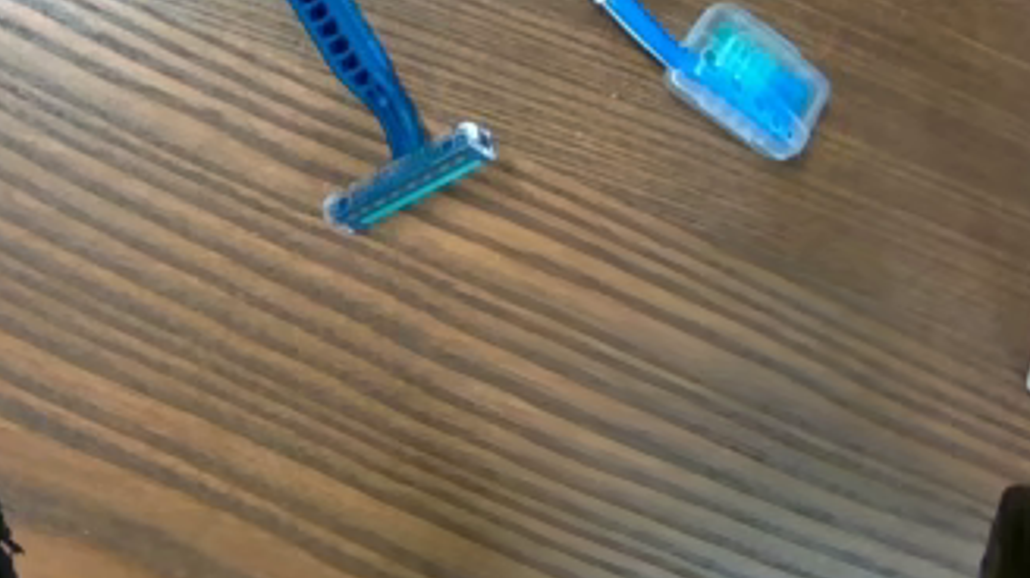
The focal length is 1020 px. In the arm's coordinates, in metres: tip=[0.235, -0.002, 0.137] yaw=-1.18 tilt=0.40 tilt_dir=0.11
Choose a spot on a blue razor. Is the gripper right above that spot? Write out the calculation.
Blue razor: pixel (431, 161)
Spot straight below the gripper: (425, 270)
Error right in the picture ≈ 0.001 m
Error up in the picture ≈ 0.027 m
Picture right, in the arm's axes = (cos(yaw), sin(yaw)) = (cos(-1.18), sin(-1.18)) = (0.381, -0.925)
Picture up, in the arm's axes = (-sin(yaw), cos(yaw)) = (0.925, 0.381)
Move = error right × picture right + error up × picture up = 0.001 × (0.381, -0.925) + 0.027 × (0.925, 0.381) = (0.025, 0.009) m
Target = tip + move = (0.235, -0.002) + (0.025, 0.009) = (0.260, 0.007) m
Length of the move = √(0.025² + 0.009²) = 0.027 m
Lined up (within 0.02 m)? 0.027 ≥ 0.02, so no
